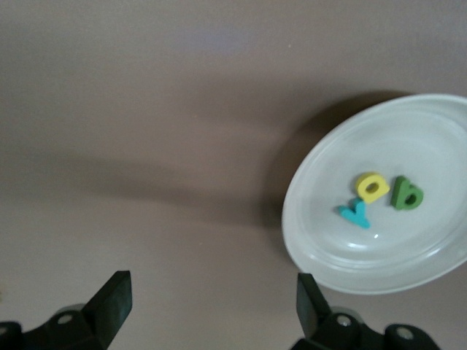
Question: How far are the tips of the gripper jaws from the beige plate at (x=314, y=240) (m)?
Answer: 0.140 m

